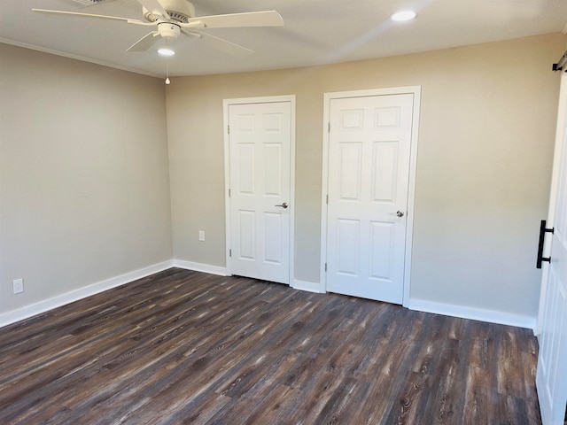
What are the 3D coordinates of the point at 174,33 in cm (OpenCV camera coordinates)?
(-60, -99, 203)

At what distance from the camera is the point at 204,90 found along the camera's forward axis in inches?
176

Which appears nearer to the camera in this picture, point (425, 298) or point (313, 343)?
point (313, 343)

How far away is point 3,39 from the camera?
9.87 feet

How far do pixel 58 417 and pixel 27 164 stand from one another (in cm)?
223

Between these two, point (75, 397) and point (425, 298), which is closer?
point (75, 397)

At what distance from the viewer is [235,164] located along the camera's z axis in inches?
174

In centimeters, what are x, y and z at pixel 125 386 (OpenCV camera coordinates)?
(-103, 113, 240)

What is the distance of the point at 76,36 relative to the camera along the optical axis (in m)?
2.97

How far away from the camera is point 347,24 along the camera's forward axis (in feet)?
8.61

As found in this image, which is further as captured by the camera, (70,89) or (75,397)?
(70,89)

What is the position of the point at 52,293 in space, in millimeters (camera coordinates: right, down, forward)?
(-2249, 790, 3590)

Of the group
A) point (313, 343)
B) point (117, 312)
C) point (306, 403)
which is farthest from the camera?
point (117, 312)

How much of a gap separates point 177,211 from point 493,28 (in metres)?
3.90

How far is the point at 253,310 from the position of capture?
11.9 ft

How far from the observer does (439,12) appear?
241 centimetres

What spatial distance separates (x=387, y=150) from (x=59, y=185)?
10.5ft

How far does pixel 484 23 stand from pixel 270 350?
2862 mm

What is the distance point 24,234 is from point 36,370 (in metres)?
1.34

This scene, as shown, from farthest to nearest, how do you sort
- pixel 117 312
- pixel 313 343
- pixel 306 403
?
pixel 117 312 > pixel 313 343 > pixel 306 403

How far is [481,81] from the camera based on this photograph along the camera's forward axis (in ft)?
10.3

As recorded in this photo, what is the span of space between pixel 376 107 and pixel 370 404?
2598mm

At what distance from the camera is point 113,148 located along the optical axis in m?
4.09
